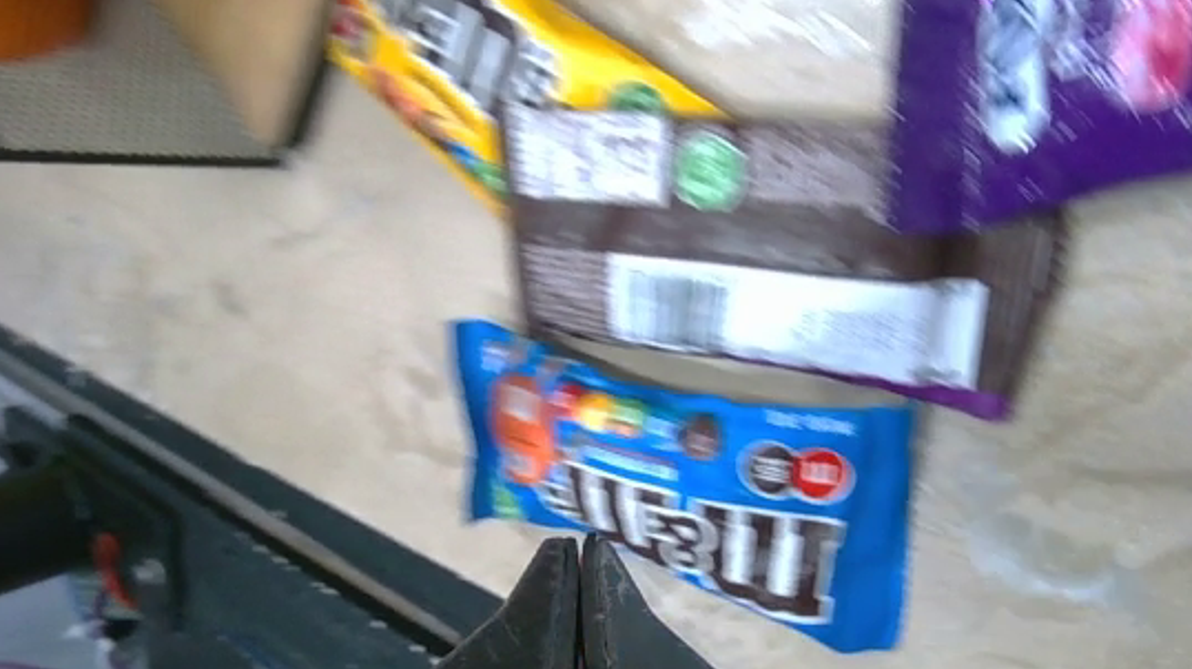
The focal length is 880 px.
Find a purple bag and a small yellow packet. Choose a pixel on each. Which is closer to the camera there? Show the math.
Purple bag: at (1091, 40), depth ≈ 13.9 cm
Small yellow packet: at (446, 36), depth ≈ 22.7 cm
Compare the depths: 13.9 < 22.7
Closer to the camera: purple bag
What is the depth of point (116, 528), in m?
0.46
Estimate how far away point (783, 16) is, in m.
0.19
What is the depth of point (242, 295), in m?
0.35
